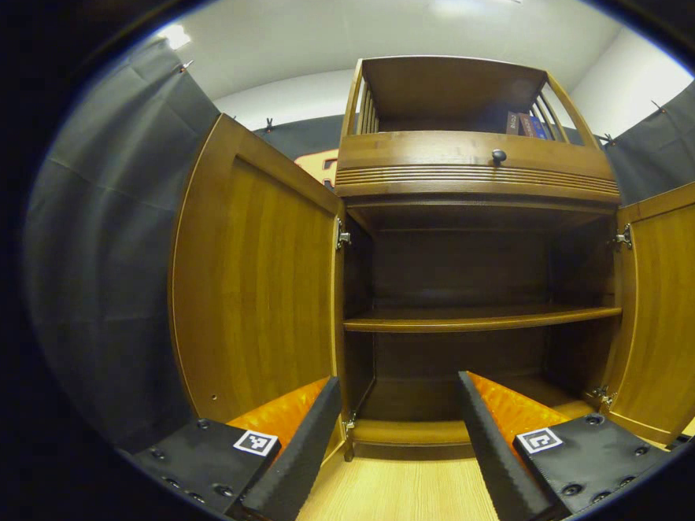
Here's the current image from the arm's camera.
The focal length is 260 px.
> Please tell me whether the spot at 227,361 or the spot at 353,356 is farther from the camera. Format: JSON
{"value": "spot at 353,356"}
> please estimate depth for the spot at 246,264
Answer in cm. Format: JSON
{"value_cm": 21.3}
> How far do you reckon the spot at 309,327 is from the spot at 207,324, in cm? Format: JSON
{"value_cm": 16.6}
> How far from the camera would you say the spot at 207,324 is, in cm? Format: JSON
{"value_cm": 16.4}
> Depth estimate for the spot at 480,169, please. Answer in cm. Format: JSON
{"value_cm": 35.2}
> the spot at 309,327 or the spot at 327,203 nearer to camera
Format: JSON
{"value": "spot at 309,327"}
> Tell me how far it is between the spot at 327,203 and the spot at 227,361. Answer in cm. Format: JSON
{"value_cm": 27.3}
